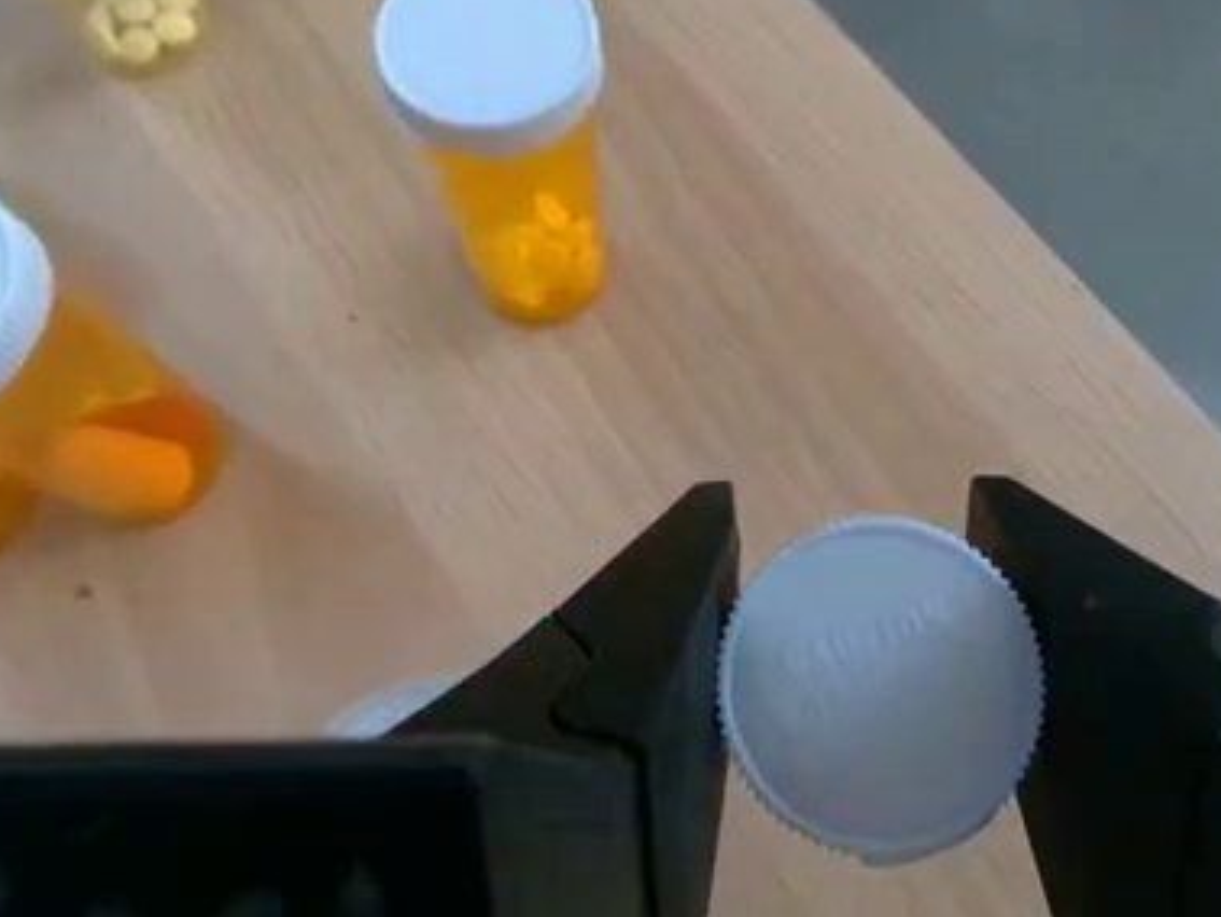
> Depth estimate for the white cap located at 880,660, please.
Around 2.9 inches.
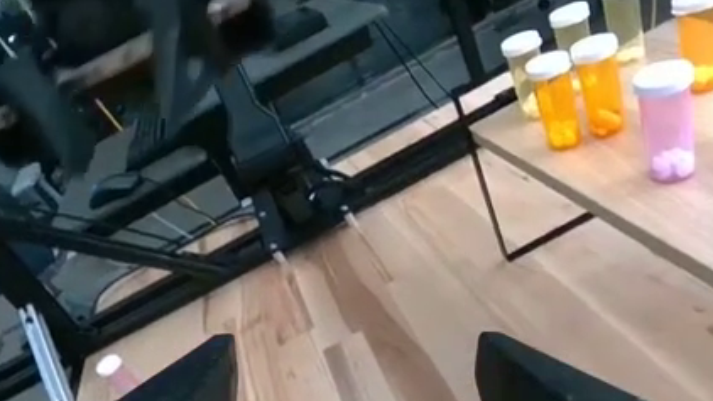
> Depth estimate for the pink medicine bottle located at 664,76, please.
Around 11.0 inches.
